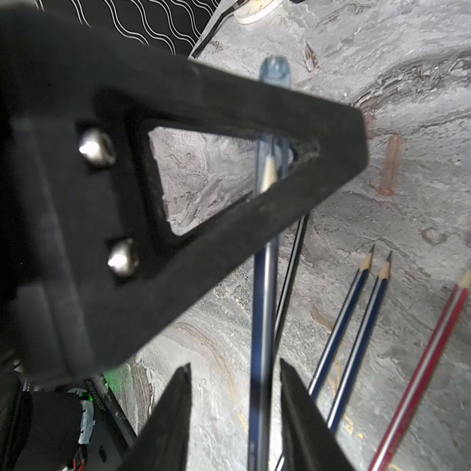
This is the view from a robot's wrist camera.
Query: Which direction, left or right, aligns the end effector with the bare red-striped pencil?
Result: Right.
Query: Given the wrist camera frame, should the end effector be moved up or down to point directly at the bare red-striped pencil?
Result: Down.
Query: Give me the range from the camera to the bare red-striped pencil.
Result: 163 millimeters.
